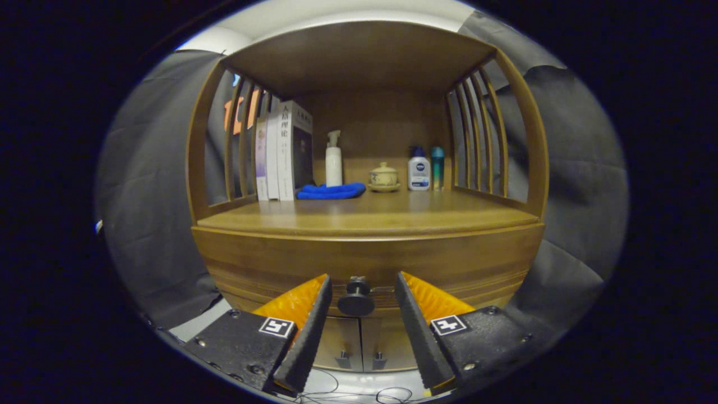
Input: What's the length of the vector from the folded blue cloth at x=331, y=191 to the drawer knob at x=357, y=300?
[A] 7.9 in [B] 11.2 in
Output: [B]
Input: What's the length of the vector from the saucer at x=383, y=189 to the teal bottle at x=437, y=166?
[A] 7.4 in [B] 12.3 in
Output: [A]
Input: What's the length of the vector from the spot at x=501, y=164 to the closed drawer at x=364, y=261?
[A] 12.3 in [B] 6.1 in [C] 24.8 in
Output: [A]
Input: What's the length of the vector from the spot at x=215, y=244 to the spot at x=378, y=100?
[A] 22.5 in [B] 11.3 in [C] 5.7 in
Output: [A]
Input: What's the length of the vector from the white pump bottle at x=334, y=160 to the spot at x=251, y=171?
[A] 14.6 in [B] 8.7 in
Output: [B]
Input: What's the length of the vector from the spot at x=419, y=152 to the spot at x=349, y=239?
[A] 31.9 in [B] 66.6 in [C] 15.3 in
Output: [C]
